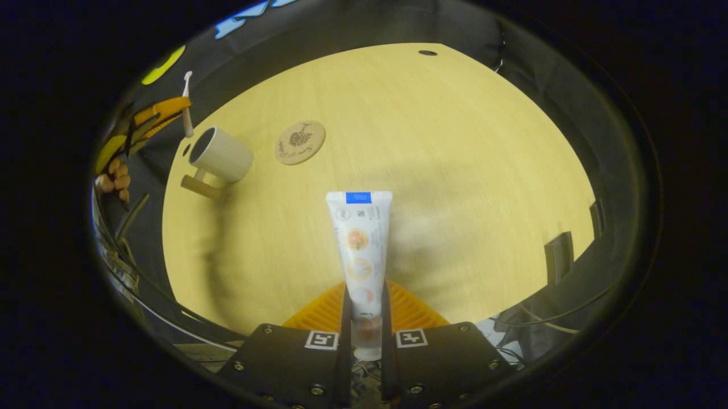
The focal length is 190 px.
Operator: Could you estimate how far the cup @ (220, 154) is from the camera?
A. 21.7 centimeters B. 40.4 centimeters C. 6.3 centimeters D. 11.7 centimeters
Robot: A.
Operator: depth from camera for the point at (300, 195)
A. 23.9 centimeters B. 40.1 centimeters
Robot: A.
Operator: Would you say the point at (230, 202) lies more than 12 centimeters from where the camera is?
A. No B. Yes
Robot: B.
